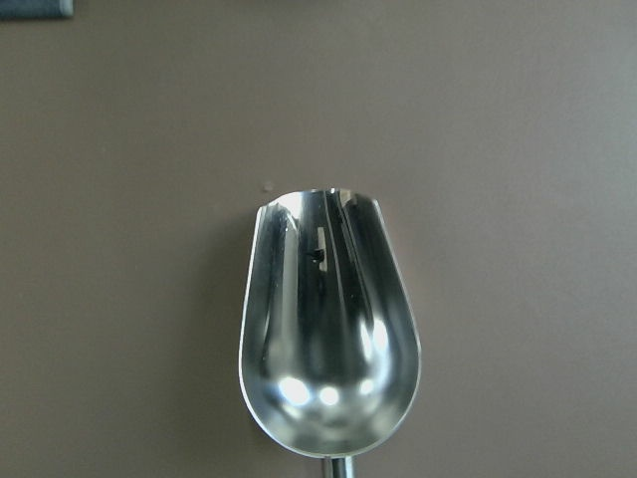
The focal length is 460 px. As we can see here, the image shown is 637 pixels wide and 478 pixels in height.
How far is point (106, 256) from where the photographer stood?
10.65 inches

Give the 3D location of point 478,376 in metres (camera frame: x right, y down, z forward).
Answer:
(0.092, 0.081, 0.268)

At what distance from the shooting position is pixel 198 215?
27.0cm

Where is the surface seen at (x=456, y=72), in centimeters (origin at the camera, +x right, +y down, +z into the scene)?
(8.0, -9.7, 27.0)

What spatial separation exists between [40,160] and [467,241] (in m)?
0.256

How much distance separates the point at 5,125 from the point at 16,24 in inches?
2.40

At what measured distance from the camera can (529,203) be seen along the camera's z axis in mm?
269

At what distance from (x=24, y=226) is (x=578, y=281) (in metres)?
0.327

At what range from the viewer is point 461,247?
0.882 ft

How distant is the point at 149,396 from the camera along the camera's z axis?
27.0 cm

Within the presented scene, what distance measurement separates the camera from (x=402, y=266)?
0.882ft

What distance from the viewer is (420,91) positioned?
10.63 inches

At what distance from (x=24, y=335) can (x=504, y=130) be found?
306mm

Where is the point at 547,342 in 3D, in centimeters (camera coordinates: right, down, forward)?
(13.3, 6.1, 26.8)

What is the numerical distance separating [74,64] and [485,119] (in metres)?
0.244

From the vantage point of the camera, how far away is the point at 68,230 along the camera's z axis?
10.66 inches

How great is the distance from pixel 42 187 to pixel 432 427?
26.9 centimetres

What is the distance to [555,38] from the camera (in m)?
0.269
